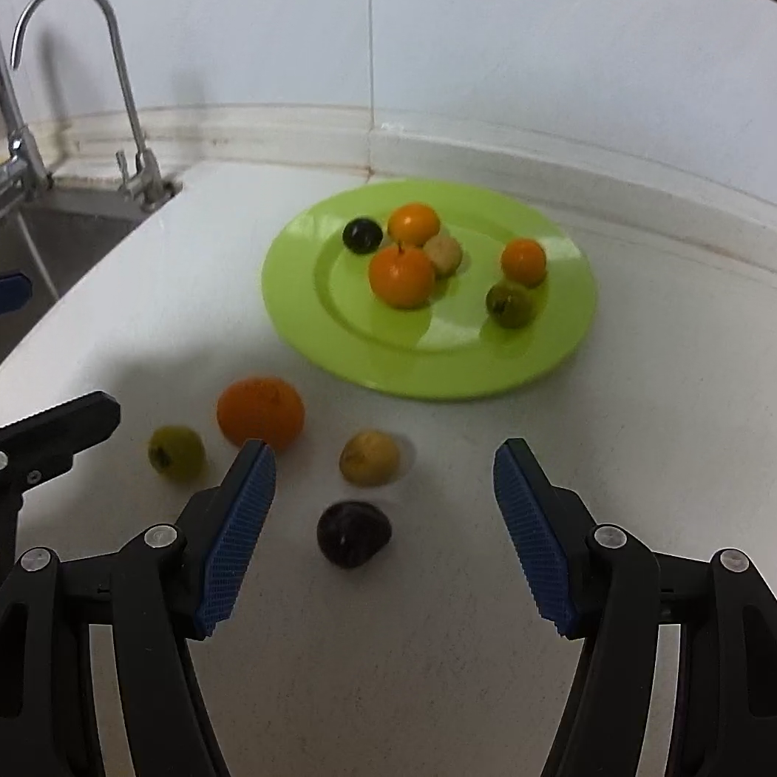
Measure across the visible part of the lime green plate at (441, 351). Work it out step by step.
Physical size ~ 21.2 cm
Opposite edges: (263, 268), (594, 312)
Size in the image = sqrt((594 - 263)**2 + (312 - 268)**2) = 334 px
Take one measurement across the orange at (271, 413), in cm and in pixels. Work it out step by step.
Physical size ~ 4.1 cm
Opposite edges: (216, 405), (304, 419)
Size in the image = sqrt((304 - 216)**2 + (419 - 405)**2) = 89 px
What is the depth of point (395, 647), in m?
0.15
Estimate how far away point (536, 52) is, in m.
0.31
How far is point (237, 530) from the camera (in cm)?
8.5
